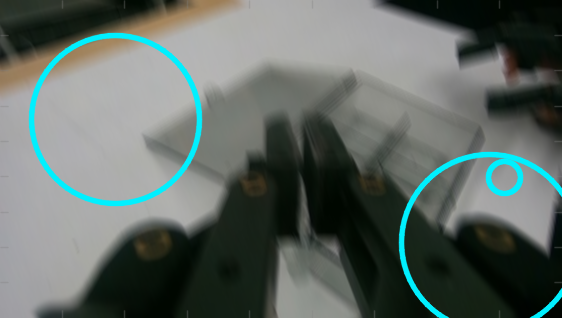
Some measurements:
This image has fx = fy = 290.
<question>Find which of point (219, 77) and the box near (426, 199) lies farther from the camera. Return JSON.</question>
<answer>{"answer": "point (219, 77)"}</answer>
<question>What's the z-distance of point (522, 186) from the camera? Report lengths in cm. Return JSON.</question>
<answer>{"answer_cm": 26.8}</answer>
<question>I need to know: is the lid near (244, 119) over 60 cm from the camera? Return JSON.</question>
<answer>{"answer": false}</answer>
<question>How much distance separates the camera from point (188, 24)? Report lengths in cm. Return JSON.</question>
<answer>{"answer_cm": 43.4}</answer>
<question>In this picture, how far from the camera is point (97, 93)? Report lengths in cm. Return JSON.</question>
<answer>{"answer_cm": 31.4}</answer>
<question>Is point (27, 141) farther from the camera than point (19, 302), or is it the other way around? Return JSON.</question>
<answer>{"answer": "point (27, 141)"}</answer>
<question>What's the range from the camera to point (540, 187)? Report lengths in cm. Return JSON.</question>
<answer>{"answer_cm": 26.9}</answer>
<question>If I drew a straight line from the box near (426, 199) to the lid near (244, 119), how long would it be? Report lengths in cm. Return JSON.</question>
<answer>{"answer_cm": 18.9}</answer>
